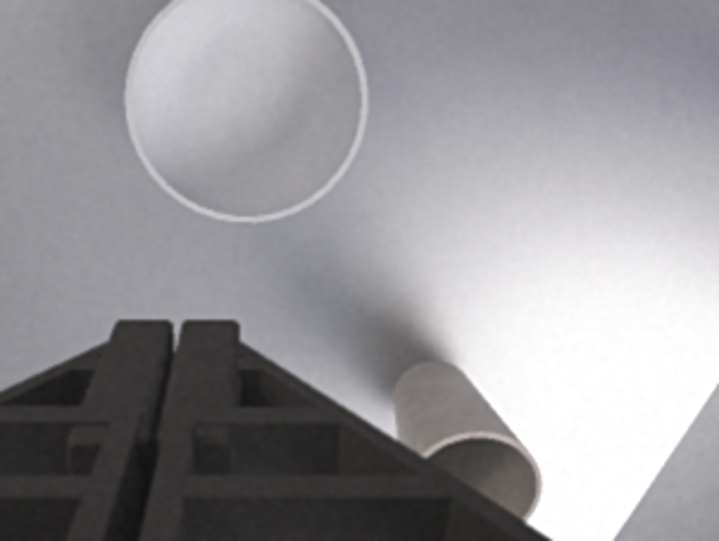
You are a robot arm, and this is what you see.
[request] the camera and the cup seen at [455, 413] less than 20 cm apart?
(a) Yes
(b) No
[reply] (b) No
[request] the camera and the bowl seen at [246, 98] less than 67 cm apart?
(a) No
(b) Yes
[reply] (b) Yes
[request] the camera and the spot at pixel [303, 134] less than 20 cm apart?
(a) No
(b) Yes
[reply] (a) No
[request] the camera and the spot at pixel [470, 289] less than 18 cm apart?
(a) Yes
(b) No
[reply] (b) No
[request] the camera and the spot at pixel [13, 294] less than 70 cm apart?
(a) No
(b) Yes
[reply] (b) Yes
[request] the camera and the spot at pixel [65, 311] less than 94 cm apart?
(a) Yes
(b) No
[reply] (a) Yes
